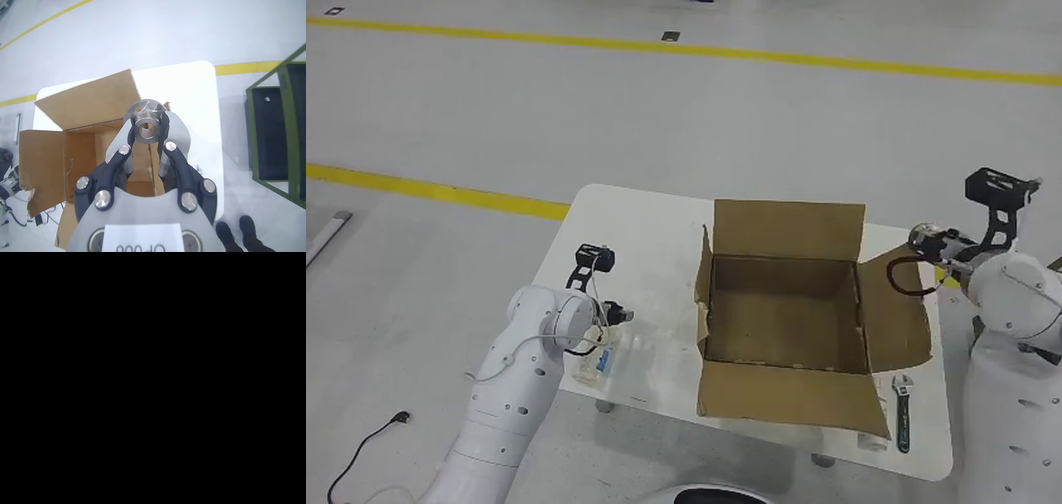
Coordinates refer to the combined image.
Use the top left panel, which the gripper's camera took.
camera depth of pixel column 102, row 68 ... 1355 mm
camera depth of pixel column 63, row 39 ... 1641 mm
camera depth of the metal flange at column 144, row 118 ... 122 mm
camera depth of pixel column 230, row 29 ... 1062 mm
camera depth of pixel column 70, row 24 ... 1668 mm
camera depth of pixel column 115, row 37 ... 1405 mm
